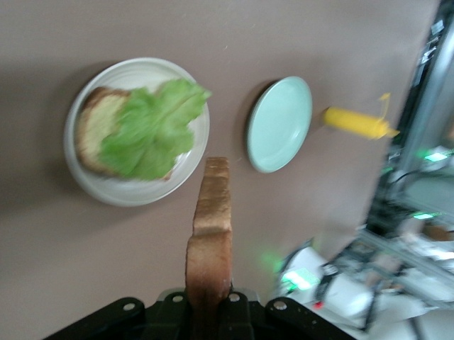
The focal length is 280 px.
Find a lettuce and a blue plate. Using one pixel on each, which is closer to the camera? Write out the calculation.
Lettuce: at (153, 134), depth ~ 35.7 cm
Blue plate: at (281, 116), depth ~ 59.5 cm
Comparison: 35.7 < 59.5
Answer: lettuce
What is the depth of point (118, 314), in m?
0.104
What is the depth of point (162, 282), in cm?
53.0
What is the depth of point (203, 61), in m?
0.419
